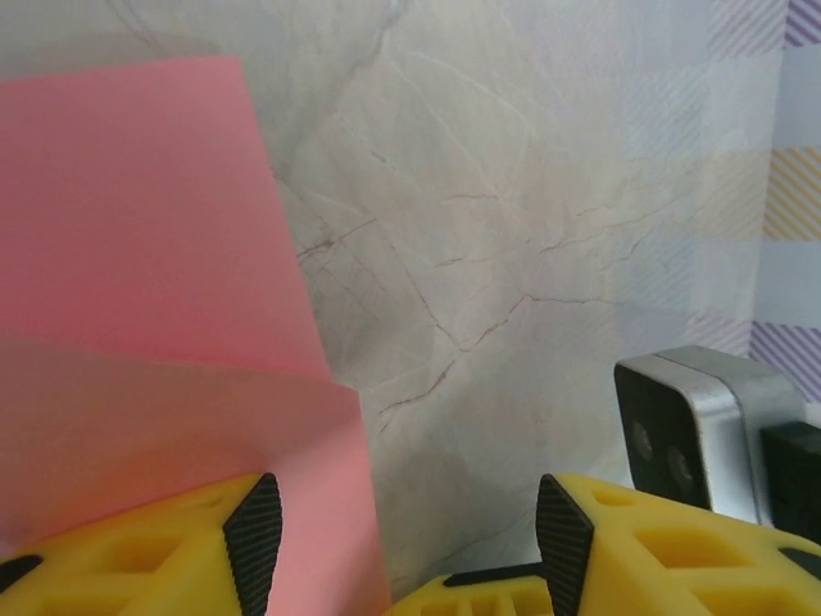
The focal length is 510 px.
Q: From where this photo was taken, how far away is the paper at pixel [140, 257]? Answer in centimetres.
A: around 7.9cm
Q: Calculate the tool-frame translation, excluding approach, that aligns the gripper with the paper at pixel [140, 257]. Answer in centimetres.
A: left 4.2cm and up 4.5cm
